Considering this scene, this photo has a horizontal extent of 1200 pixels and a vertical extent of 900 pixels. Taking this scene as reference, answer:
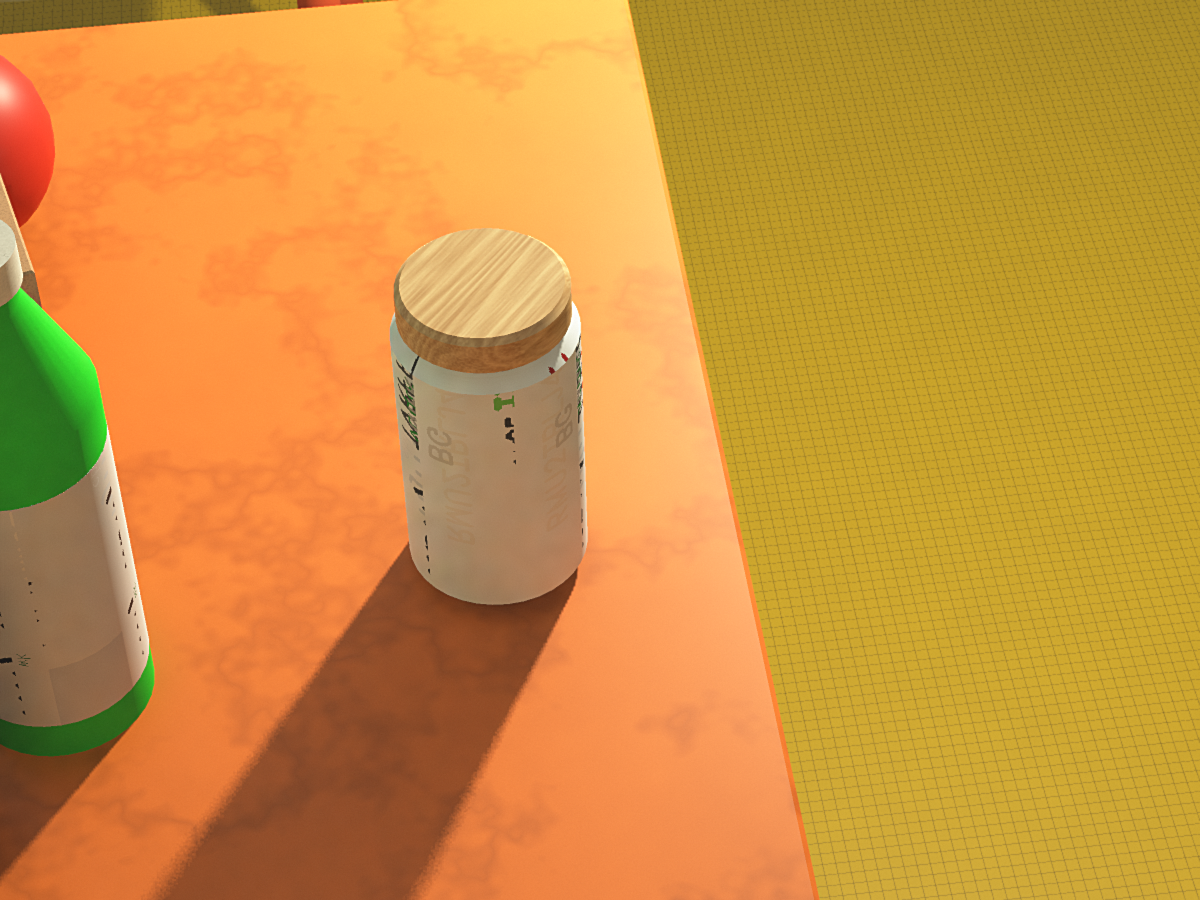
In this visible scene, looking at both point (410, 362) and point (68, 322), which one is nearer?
point (410, 362)

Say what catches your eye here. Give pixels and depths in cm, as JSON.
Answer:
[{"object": "jar", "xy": [490, 415], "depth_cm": 91.5}]

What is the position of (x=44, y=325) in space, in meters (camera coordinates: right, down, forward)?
(-0.163, -0.036, 0.852)

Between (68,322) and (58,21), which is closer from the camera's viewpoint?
(68,322)

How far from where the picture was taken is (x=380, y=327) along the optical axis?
108.5 centimetres

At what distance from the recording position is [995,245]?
232.8 centimetres

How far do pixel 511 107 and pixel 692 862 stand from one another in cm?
38.6

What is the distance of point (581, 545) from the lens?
0.986m

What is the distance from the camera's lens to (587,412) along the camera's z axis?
1050 mm

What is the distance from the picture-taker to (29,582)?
34.80 inches

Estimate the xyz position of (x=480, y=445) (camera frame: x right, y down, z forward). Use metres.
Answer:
(-0.038, -0.001, 0.924)

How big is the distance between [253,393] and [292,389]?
0.014 metres

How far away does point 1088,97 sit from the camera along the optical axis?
2461 millimetres

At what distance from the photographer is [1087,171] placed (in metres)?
2.392

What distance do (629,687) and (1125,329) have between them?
1368mm

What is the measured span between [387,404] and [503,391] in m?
0.154

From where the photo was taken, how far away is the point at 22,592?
0.887 m

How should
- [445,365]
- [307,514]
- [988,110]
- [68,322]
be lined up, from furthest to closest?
[988,110] > [68,322] > [307,514] > [445,365]
